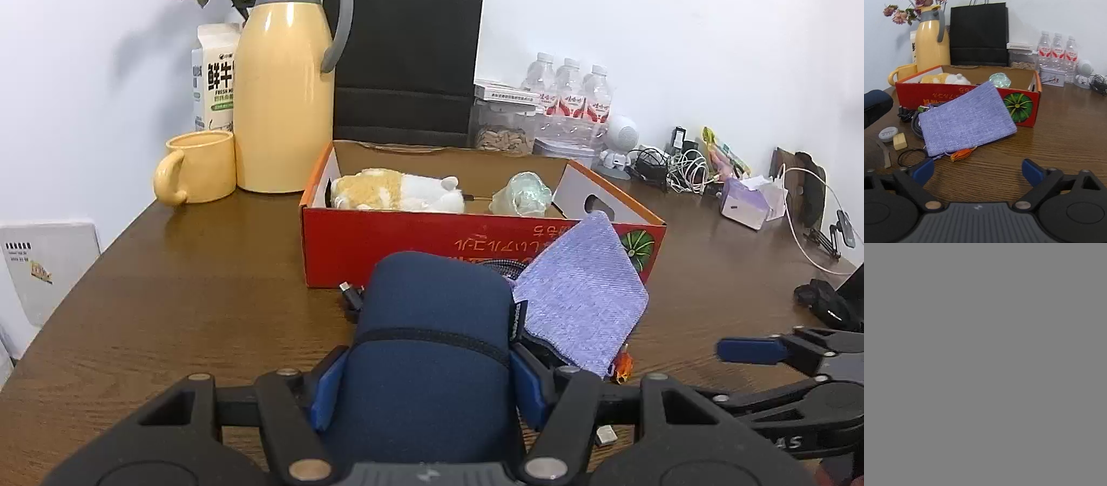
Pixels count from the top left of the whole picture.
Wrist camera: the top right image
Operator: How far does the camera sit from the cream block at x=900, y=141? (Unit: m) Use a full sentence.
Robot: Along the camera's viewing axis, the cream block at x=900, y=141 is 0.226 meters out.
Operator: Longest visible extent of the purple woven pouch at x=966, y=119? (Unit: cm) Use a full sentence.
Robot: The longest side of the purple woven pouch at x=966, y=119 is approximately 13.9 centimeters.
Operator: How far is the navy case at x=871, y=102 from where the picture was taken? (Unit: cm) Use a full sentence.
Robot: The navy case at x=871, y=102 appears at a camera distance of 17.1 centimeters.
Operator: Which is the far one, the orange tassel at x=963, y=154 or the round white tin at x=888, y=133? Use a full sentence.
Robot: In terms of distance to the camera, between the orange tassel at x=963, y=154 and the round white tin at x=888, y=133 the larger belongs to the round white tin.
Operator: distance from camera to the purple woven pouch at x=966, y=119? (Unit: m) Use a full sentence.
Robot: In this image, the depth of the purple woven pouch at x=966, y=119 is roughly 0.236 meters.
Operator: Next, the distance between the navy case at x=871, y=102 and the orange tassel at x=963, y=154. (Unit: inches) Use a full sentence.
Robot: distance from the navy case at x=871, y=102 to the orange tassel at x=963, y=154 is roughly 5.8 inches
